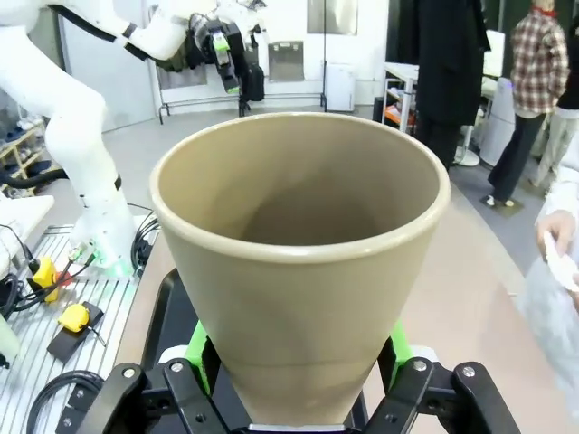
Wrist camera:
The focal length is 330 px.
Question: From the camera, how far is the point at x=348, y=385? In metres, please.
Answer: 0.102 metres

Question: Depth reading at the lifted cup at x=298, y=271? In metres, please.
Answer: 0.060 metres

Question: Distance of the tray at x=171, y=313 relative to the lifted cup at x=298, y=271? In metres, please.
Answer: 0.431 metres

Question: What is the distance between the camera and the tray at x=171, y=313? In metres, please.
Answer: 0.437 metres

